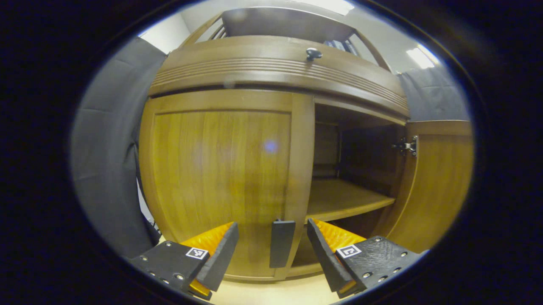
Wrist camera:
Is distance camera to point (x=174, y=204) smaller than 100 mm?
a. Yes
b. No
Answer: b.
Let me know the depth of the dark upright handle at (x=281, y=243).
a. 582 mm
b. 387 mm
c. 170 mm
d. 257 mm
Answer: c.
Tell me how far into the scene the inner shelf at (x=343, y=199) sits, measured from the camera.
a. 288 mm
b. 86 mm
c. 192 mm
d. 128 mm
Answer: a.
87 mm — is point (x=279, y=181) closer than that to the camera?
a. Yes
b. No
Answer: b.
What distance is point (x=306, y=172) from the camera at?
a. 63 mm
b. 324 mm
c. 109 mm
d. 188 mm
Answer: d.
